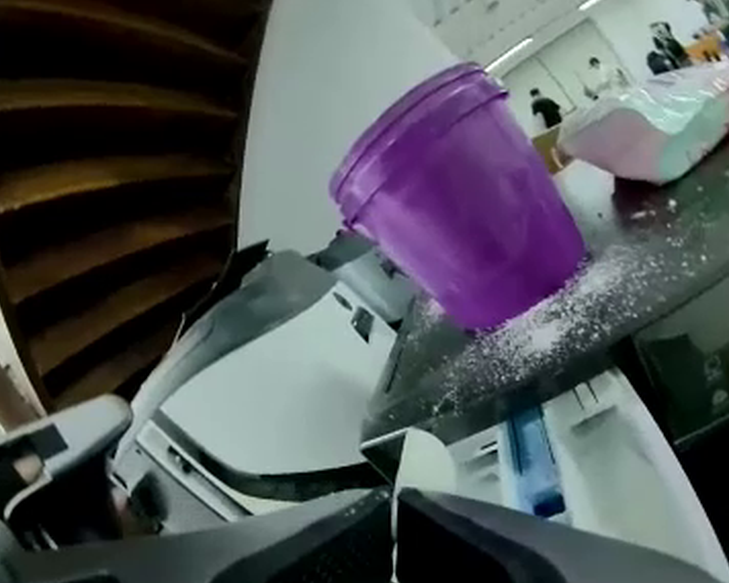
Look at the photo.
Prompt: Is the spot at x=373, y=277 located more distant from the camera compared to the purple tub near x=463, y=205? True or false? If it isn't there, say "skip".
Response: True.

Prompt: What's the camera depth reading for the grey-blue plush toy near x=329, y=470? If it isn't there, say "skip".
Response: skip

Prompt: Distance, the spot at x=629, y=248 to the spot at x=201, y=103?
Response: About 164.3 cm, straight-line.

